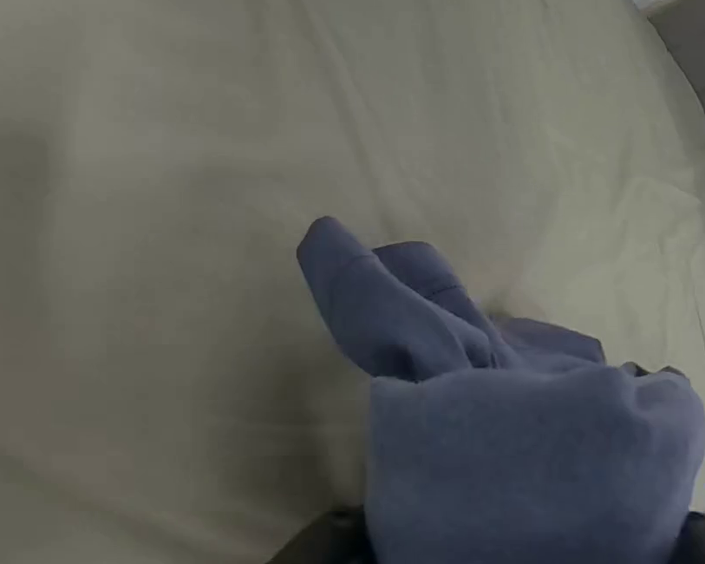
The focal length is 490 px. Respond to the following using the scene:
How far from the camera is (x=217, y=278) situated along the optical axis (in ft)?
0.457

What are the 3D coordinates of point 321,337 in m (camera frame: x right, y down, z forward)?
(-0.010, 0.017, 0.156)

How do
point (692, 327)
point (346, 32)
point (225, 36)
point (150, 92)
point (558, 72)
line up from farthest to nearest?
point (692, 327) → point (558, 72) → point (346, 32) → point (225, 36) → point (150, 92)

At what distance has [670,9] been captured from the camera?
39.73 inches

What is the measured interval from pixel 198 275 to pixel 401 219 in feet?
0.293

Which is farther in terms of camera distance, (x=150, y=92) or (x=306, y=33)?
(x=306, y=33)

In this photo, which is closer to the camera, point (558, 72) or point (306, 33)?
point (306, 33)

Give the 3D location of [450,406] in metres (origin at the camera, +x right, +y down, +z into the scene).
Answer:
(0.017, 0.023, 0.087)

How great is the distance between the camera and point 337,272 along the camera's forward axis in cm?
11.4

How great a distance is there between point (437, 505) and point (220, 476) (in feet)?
0.218

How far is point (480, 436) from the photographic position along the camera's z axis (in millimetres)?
82

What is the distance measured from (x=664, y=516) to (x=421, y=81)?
21.7cm

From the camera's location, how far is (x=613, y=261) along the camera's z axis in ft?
1.116

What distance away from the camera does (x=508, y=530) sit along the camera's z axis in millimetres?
74

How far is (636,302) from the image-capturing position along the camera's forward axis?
1.150 feet

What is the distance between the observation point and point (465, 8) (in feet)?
0.945

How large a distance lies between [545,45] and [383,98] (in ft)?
0.847

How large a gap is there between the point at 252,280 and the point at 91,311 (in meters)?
0.048

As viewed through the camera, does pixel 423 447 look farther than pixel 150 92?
No

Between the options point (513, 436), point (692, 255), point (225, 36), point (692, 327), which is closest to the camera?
point (513, 436)

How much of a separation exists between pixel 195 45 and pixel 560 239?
0.766 ft

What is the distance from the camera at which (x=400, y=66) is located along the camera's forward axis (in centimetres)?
22.3

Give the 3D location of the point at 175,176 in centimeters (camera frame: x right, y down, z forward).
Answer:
(-5.2, -2.9, 13.8)
